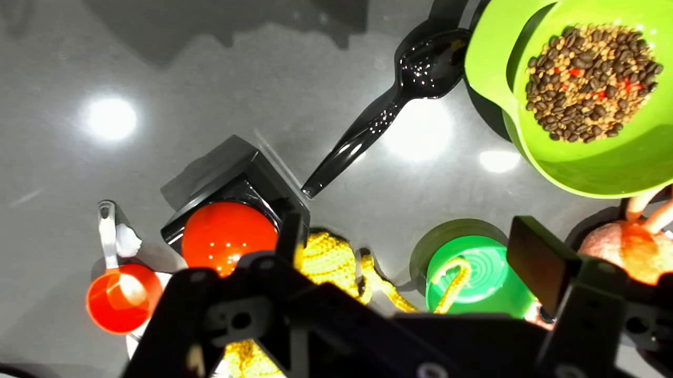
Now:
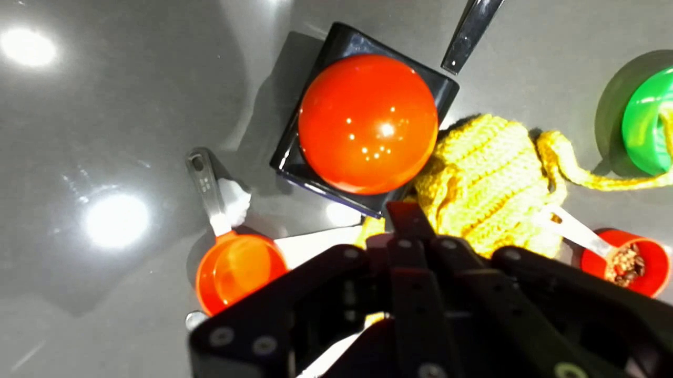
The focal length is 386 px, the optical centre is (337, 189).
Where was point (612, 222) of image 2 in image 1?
hidden
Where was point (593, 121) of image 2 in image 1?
[410, 253]
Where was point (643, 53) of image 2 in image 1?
[460, 218]
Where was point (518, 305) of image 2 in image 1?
on the gripper
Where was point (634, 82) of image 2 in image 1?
[447, 236]
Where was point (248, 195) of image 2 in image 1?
[140, 240]
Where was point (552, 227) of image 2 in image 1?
hidden
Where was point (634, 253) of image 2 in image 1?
hidden
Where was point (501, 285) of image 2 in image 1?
on the gripper
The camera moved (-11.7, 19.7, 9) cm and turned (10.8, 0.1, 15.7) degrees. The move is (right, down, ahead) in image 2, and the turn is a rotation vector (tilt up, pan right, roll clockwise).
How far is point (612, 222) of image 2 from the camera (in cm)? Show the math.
Match in image 1: hidden, so can't triangulate
Estimated depth ≈ 37.4 cm
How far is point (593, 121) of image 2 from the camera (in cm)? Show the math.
Match in image 1: (410, 253)
Lens distortion: small
Corrected for the turn = (410, 253) rotated by (-10.8, -0.1, -15.7) degrees = (438, 306)
Parallax in y = 306 - 121 = 185 px
Pixels from centre = 306 - 189 = 117 px
Depth = (focal length × move down - pixels from centre × move ahead) / parallax = (386 × 19.7 - 117 × 9) / 185 = (7604.2 - 1053) / 185 = 6551.2 / 185 = 35.4 cm
